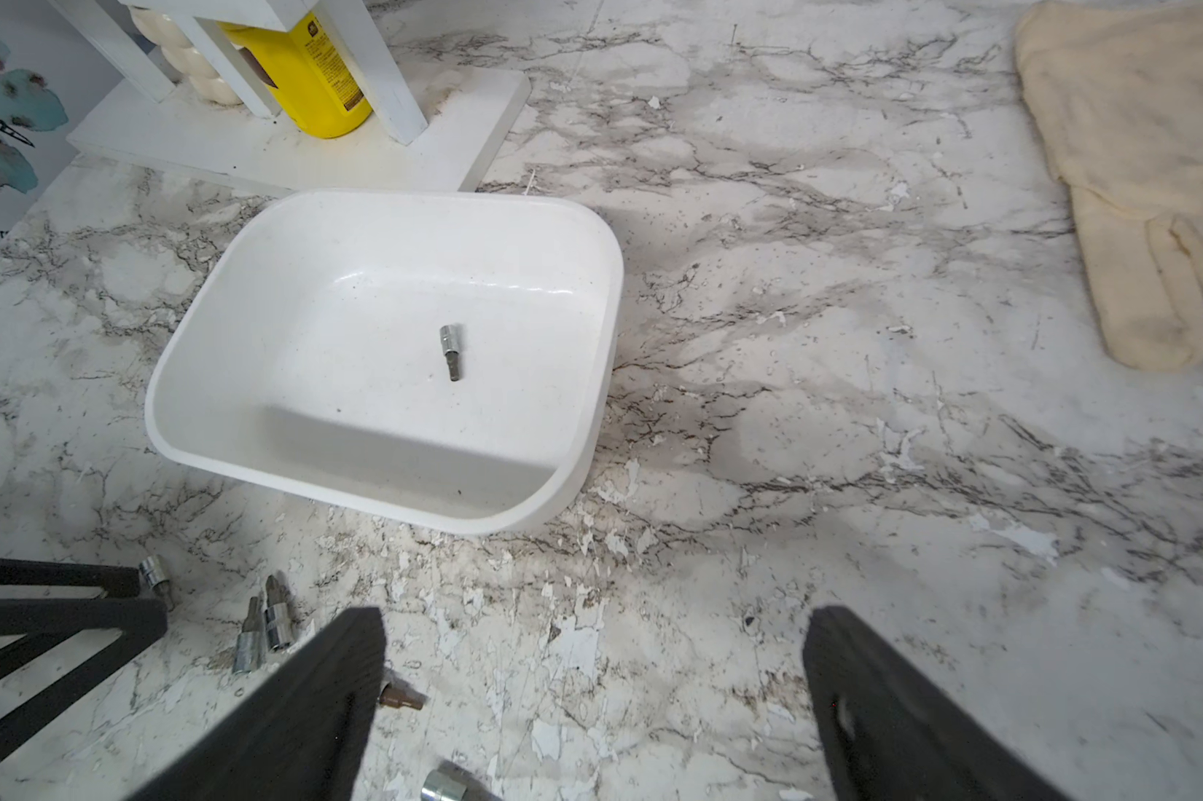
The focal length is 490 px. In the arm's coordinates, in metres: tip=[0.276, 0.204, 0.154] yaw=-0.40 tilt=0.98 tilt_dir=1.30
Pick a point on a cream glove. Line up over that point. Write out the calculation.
Cream glove: at (1148, 86)
Where the gripper would land: (644, 648)
Offset right in the image ≈ 0.301 m
Offset up in the image ≈ 0.266 m
Image right, in the arm's axes = (cos(yaw), sin(yaw)) = (cos(-0.40), sin(-0.40)) = (0.921, -0.389)
Image up, in the arm's axes = (-sin(yaw), cos(yaw)) = (0.389, 0.921)
Move = offset right × image right + offset up × image up = 0.301 × (0.921, -0.389) + 0.266 × (0.389, 0.921) = (0.381, 0.128) m
Goal = tip + move = (0.276, 0.204) + (0.381, 0.128) = (0.657, 0.332) m
Length of the move = √(0.381² + 0.128²) = 0.402 m
Already lined up (within 0.02 m)? 0.402 ≥ 0.02, so no
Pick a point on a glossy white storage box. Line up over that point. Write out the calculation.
Glossy white storage box: at (303, 395)
Where the gripper would land: (644, 648)
Offset right in the image ≈ -0.213 m
Offset up in the image ≈ 0.131 m
Image right, in the arm's axes = (cos(yaw), sin(yaw)) = (cos(-0.40), sin(-0.40)) = (0.921, -0.389)
Image up, in the arm's axes = (-sin(yaw), cos(yaw)) = (0.389, 0.921)
Move = offset right × image right + offset up × image up = -0.213 × (0.921, -0.389) + 0.131 × (0.389, 0.921) = (-0.145, 0.204) m
Goal = tip + move = (0.276, 0.204) + (-0.145, 0.204) = (0.131, 0.408) m
Length of the move = √((-0.145)² + 0.204²) = 0.250 m
Already lined up (within 0.02 m)? 0.250 ≥ 0.02, so no
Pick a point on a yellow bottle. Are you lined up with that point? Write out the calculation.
Yellow bottle: at (294, 59)
Where the gripper would land: (644, 648)
Offset right in the image ≈ -0.215 m
Offset up in the image ≈ 0.325 m
Image right, in the arm's axes = (cos(yaw), sin(yaw)) = (cos(-0.40), sin(-0.40)) = (0.921, -0.389)
Image up, in the arm's axes = (-sin(yaw), cos(yaw)) = (0.389, 0.921)
Move = offset right × image right + offset up × image up = -0.215 × (0.921, -0.389) + 0.325 × (0.389, 0.921) = (-0.072, 0.383) m
Goal = tip + move = (0.276, 0.204) + (-0.072, 0.383) = (0.204, 0.587) m
Length of the move = √((-0.072)² + 0.383²) = 0.390 m
Lined up (within 0.02 m)? 0.390 ≥ 0.02, so no
